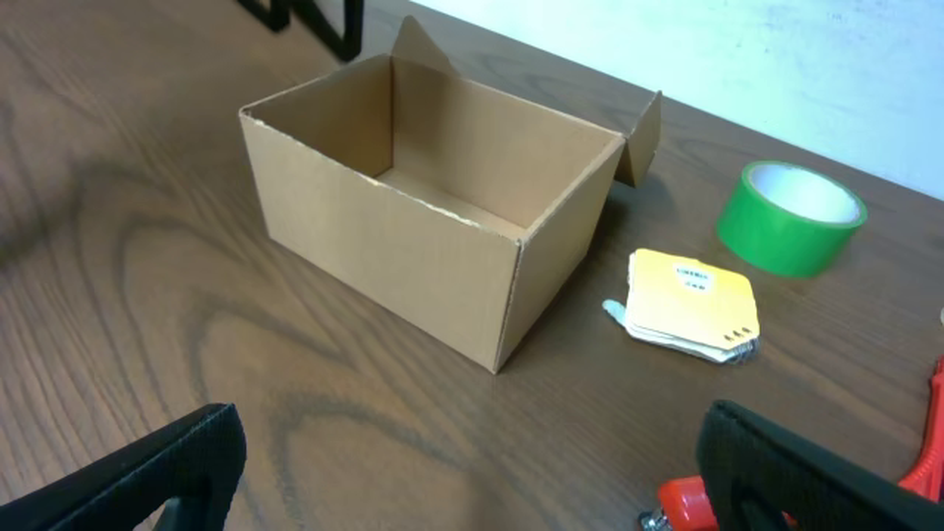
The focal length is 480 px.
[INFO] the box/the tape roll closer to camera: tape roll
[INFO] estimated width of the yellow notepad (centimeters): 8
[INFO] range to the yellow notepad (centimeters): 30
